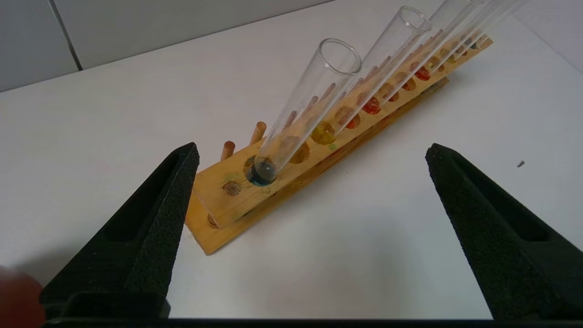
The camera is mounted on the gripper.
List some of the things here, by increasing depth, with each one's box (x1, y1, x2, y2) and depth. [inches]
- clear glass test tube: [247, 38, 362, 185]; 4.7 in
- clear glass test tube: [312, 6, 431, 144]; 5.2 in
- wooden test tube rack: [185, 39, 492, 255]; 6.9 in
- clear glass test tube: [380, 0, 485, 106]; 7.1 in

